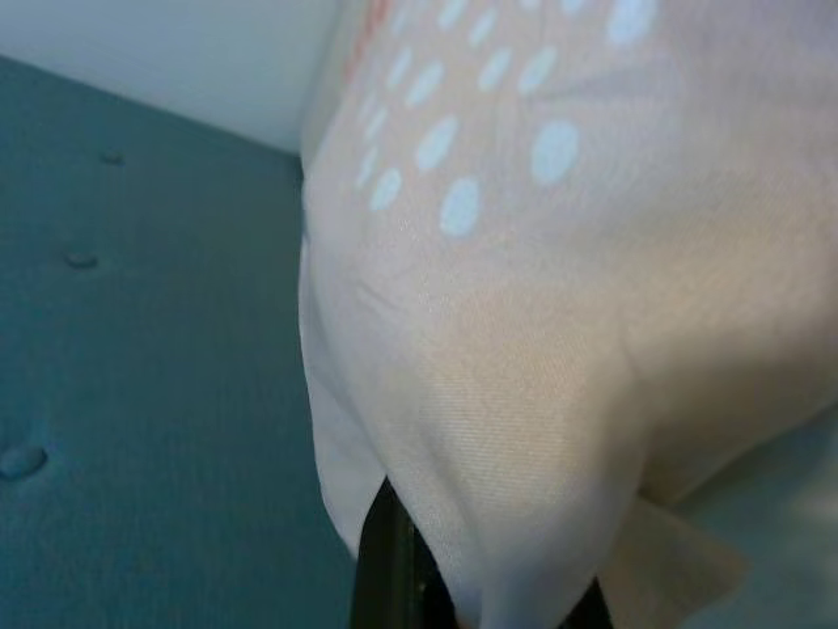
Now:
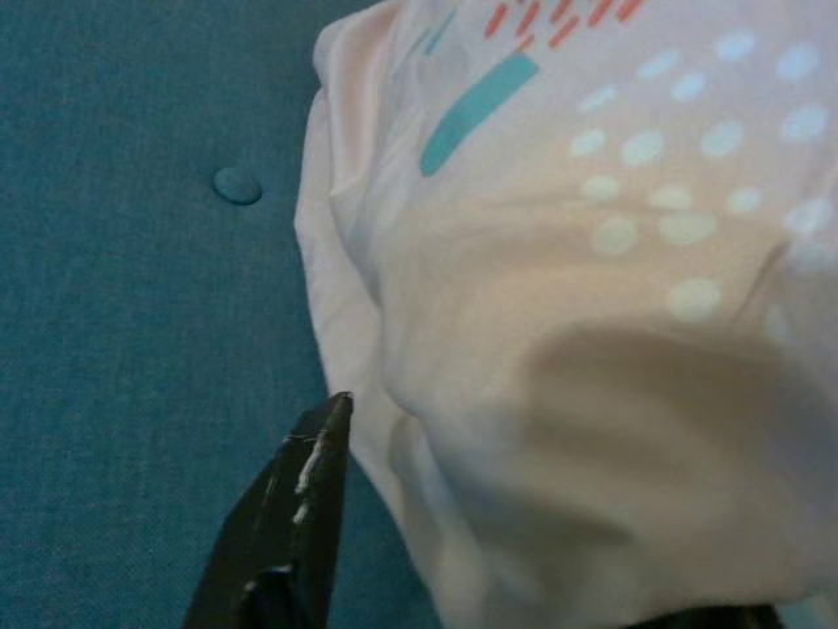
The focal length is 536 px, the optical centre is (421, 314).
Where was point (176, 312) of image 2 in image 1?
out of view
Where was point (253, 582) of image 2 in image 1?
on the gripper
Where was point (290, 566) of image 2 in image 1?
on the gripper
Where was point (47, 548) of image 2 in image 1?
out of view
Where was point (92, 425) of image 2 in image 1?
out of view
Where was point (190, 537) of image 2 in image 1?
out of view
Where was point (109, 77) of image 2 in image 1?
out of view
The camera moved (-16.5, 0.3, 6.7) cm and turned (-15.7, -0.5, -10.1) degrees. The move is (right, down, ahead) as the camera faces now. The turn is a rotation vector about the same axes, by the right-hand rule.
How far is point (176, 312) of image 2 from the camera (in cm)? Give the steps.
Match in image 1: out of view, so can't triangulate
Estimated depth ≈ 20.4 cm
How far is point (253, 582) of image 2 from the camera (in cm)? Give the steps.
Match in image 1: it moves with the camera, so can't triangulate
Estimated depth ≈ 6.9 cm
